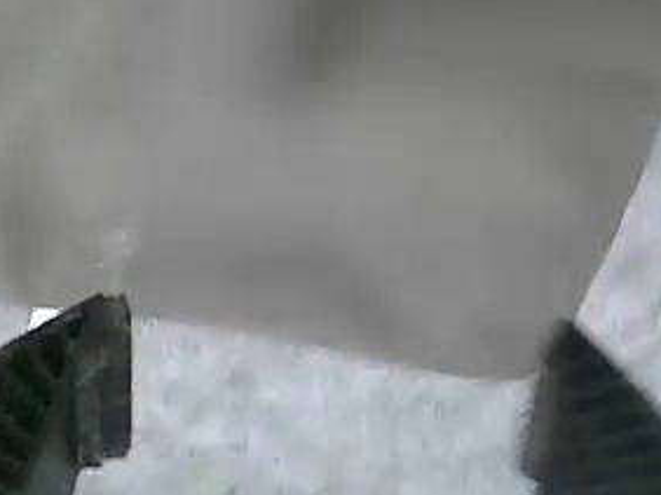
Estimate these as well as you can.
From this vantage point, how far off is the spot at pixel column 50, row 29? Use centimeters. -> 17.2 centimeters.
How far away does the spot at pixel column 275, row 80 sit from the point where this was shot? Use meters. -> 0.177 meters.
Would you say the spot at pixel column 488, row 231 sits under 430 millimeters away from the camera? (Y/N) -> Y.
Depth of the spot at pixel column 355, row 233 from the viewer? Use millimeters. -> 187 millimeters.
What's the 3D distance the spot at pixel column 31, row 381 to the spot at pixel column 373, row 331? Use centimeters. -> 10.3 centimeters.
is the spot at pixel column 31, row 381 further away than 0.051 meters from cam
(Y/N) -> Y.
